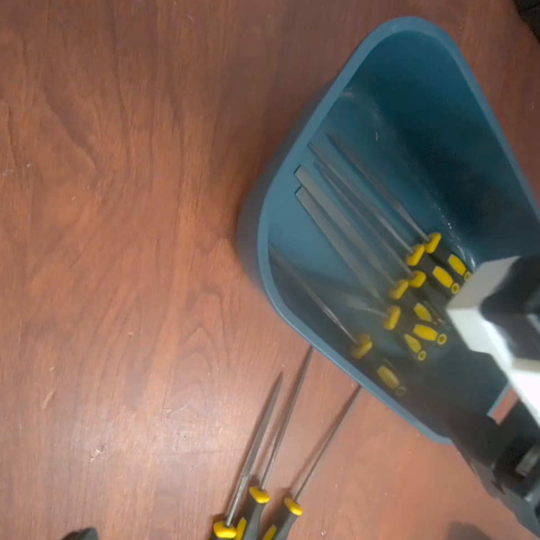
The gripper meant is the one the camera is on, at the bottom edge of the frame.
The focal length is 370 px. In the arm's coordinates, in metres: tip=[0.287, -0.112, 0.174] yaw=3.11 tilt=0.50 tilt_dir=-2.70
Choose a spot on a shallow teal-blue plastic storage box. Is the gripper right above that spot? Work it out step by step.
Shallow teal-blue plastic storage box: pixel (403, 104)
Spot straight below the gripper: (162, 348)
Gap right in the picture ≈ 0.160 m
Gap up in the picture ≈ 0.143 m
Picture right, in the arm's axes = (cos(yaw), sin(yaw)) = (cos(3.11), sin(3.11)) = (-1.000, 0.032)
Picture up, in the arm's axes = (-sin(yaw), cos(yaw)) = (-0.032, -1.000)
Move = gap right × picture right + gap up × picture up = 0.160 × (-1.000, 0.032) + 0.143 × (-0.032, -1.000) = (-0.165, -0.138) m
Goal = tip + move = (0.287, -0.112) + (-0.165, -0.138) = (0.122, -0.250) m
Length of the move = √((-0.165)² + (-0.138)²) = 0.215 m
Lined up (within 0.02 m)? 0.215 ≥ 0.02, so no
